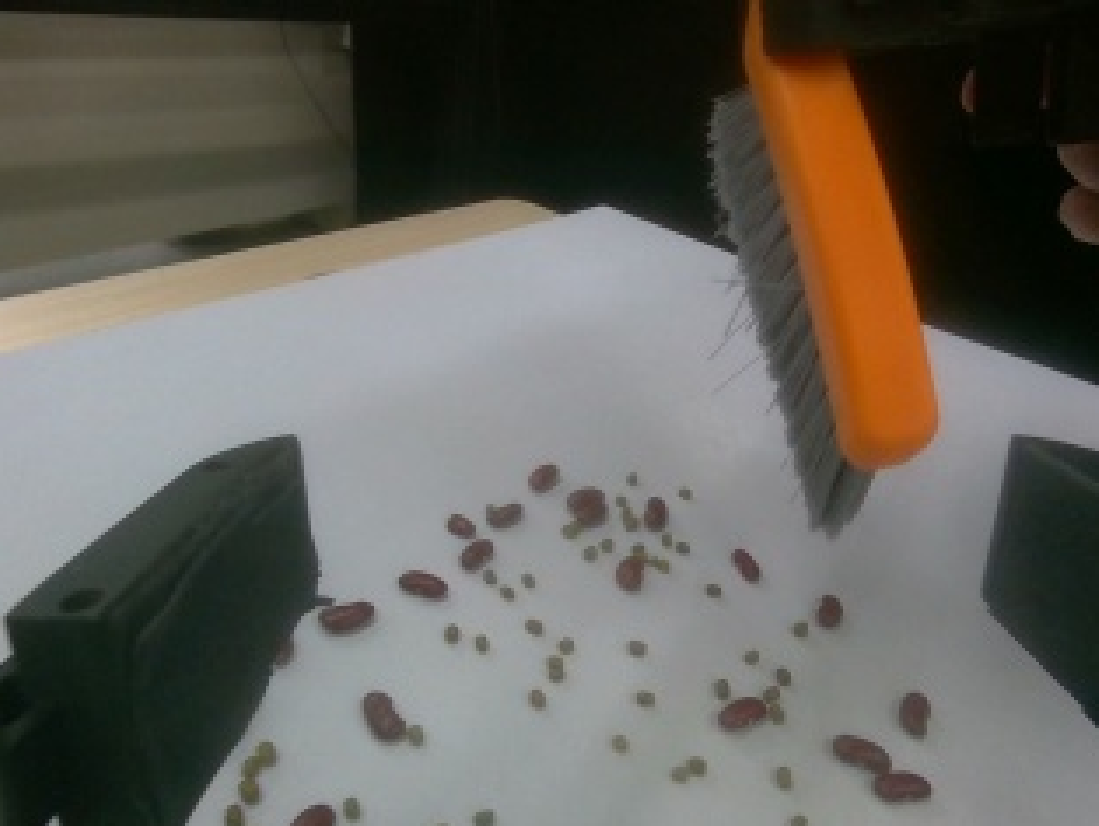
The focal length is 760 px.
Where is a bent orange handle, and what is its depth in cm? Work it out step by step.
Location: (824, 159)
Edge pixels: (800, 58), (900, 459)
Span in the image = sqrt((900 - 800)**2 + (459 - 58)**2) = 413 px
True span ~ 9.7 cm
Depth = focal length * true span / span in the image = 760 * 9.7 / 413 = 17.8 cm
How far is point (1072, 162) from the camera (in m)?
0.20
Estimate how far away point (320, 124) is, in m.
1.54
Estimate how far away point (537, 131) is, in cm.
121.2
